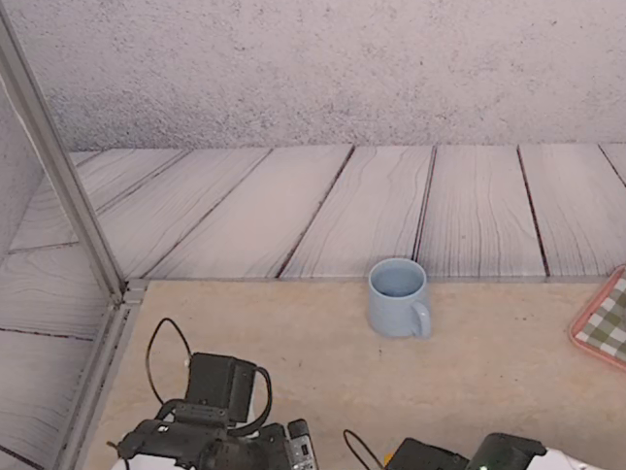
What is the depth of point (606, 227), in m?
1.19
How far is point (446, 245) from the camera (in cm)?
122.4
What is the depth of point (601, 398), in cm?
108.3
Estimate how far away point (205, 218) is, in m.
1.18
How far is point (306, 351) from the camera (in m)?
1.15
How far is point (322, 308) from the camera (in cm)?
121.2
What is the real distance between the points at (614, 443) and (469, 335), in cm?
27.6
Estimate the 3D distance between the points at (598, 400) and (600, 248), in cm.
28.4
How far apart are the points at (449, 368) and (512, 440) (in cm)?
51.3
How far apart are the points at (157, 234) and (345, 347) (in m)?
0.37
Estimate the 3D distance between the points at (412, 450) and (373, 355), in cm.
47.7
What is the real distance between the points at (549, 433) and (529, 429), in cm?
3.1
